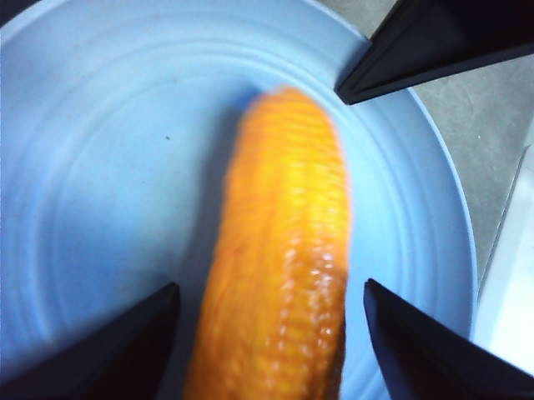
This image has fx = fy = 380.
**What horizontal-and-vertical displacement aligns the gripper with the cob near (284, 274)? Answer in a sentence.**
Pointing the fingers straight at the cob calls for a shift of 2 mm to the right and 13 mm up.

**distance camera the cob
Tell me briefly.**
Measured from the camera, the cob is 109 mm away.

